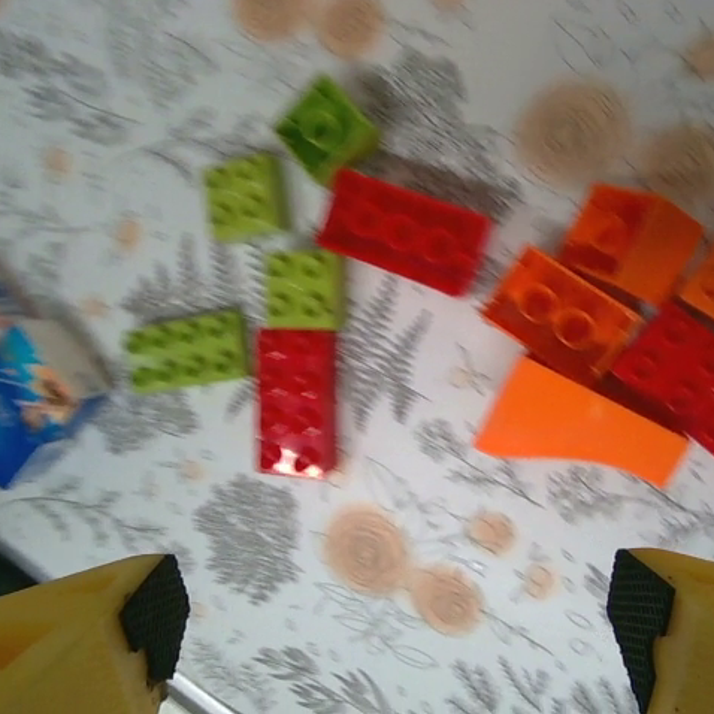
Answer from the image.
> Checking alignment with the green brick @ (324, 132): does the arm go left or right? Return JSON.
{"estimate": "left"}
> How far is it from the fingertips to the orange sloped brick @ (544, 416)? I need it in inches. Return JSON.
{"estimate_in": 4.8}
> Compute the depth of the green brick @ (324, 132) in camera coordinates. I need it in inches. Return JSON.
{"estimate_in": 9.1}
